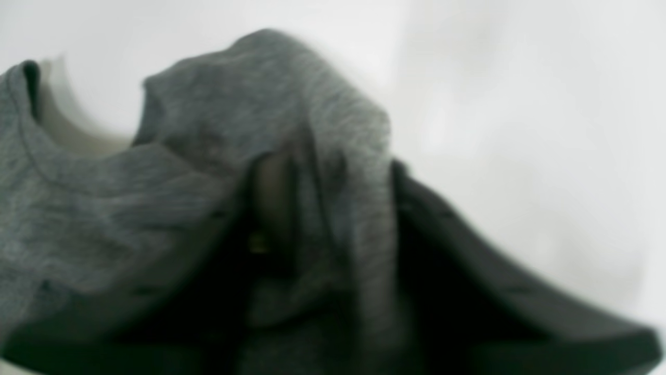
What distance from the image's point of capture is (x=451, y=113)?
0.140 metres

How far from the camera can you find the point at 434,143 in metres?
0.139

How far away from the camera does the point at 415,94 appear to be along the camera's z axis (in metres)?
0.144

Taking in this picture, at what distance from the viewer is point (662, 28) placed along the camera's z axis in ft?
0.441

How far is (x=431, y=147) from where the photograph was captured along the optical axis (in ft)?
0.455

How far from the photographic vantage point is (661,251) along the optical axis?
11.8 cm
